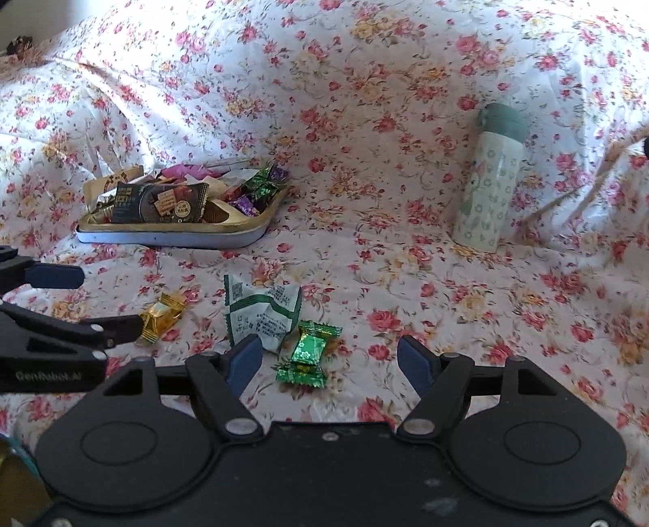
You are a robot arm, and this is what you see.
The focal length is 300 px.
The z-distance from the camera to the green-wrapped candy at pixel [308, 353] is 7.7 inches.
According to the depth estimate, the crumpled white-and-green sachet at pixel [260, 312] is 8.0 inches from the camera.
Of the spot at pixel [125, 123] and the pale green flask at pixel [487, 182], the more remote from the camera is the spot at pixel [125, 123].
